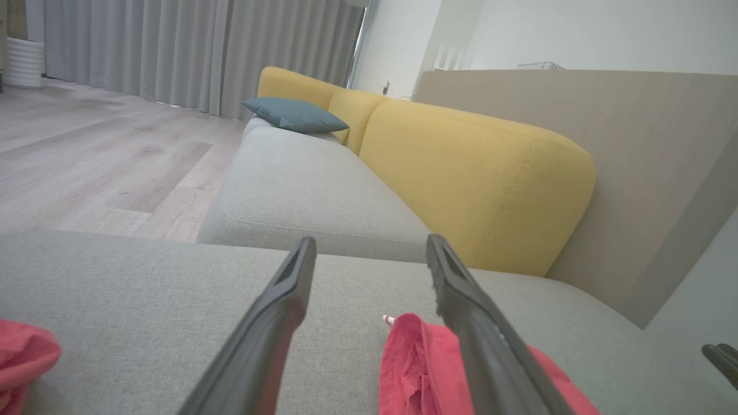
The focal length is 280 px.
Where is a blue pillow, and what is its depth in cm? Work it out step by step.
Pixel: (293, 114)
Edge pixels: (242, 103), (348, 127)
Apparent size = √((348 - 242)² + (127 - 103)²) = 109 px
Real size ≈ 65.0 cm
Distance from the camera = focal length · real size / apparent size = 280 · 65.0 / 109 = 167.0 cm
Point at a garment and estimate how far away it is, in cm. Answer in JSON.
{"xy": [424, 387], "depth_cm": 21.3}
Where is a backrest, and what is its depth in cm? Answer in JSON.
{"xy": [490, 176], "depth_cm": 67.8}
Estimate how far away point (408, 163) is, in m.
1.060
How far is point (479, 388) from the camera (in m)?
0.064
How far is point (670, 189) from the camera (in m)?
0.600
